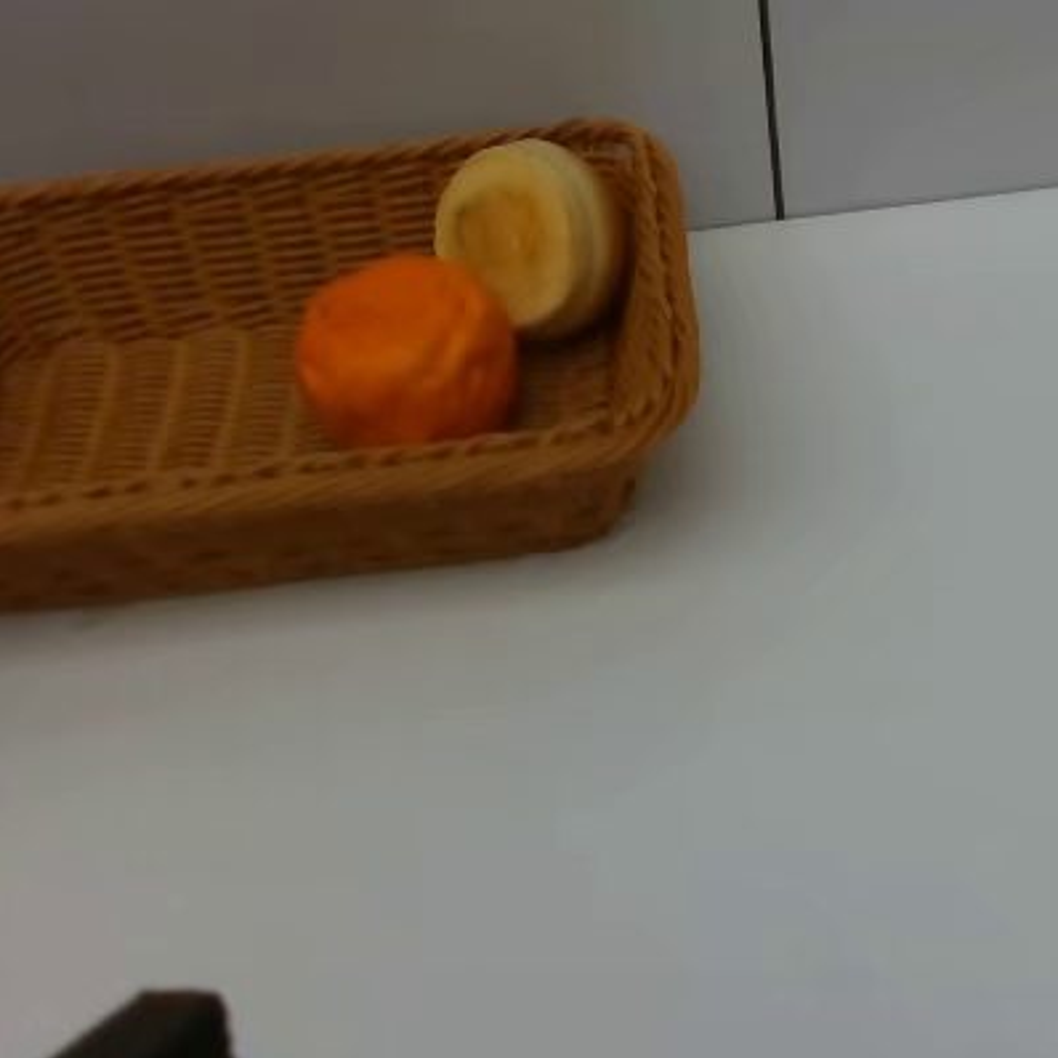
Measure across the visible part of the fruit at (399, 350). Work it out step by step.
True size ≈ 7.3 cm
Endpoints: (296, 350), (517, 350)
Size in pixels = 517 - 296 = 221 px
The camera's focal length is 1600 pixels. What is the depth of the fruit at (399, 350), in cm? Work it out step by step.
Depth = focal length × true size / size in pixels = 1600 × 7.3 / 221 = 52.9 cm
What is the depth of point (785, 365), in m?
0.614
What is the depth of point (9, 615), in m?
0.543
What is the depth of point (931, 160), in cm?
66.8
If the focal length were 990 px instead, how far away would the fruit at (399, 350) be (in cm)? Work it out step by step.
Depth = focal length × true size / size in pixels = 990 × 7.3 / 221 = 32.7 cm
